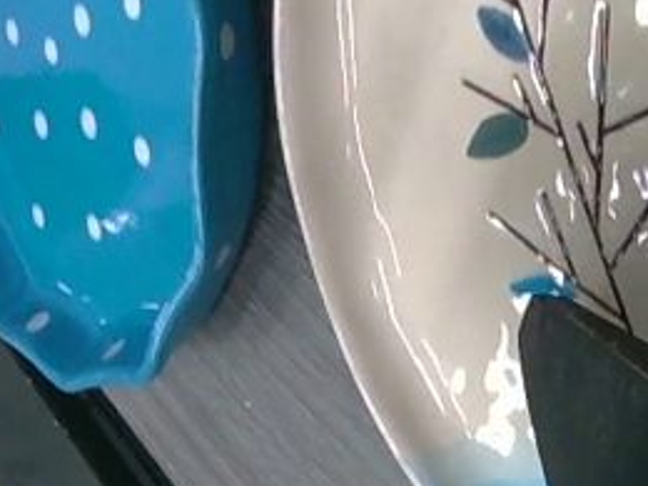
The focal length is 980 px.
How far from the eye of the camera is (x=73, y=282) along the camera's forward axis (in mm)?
294

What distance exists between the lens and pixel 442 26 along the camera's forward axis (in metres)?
0.162

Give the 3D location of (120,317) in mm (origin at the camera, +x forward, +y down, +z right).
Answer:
(275, 21, -58)

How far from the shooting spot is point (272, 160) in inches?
8.69

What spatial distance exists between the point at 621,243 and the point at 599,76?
0.025m

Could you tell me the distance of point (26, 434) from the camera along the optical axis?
383mm

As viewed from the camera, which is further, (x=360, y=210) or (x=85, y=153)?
(x=85, y=153)

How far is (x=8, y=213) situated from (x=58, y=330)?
5.1cm

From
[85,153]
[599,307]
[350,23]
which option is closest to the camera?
[599,307]

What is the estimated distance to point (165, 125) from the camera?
0.237 meters

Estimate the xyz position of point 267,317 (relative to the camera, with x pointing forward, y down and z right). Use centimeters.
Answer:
(23.8, 1.8, -1.4)

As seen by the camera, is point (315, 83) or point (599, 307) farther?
point (315, 83)

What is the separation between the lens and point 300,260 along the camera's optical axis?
222 millimetres

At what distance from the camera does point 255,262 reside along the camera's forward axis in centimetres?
23.6

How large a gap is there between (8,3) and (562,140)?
0.192 m

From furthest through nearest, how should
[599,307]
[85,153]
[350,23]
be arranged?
[85,153] → [350,23] → [599,307]

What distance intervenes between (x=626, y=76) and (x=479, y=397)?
0.065 meters

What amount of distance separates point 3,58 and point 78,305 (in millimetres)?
80

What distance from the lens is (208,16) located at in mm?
193

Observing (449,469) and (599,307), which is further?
(449,469)

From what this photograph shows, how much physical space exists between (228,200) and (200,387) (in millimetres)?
78

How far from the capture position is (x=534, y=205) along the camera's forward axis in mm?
158

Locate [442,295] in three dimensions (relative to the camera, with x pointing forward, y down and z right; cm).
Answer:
(17.8, 0.9, 2.1)
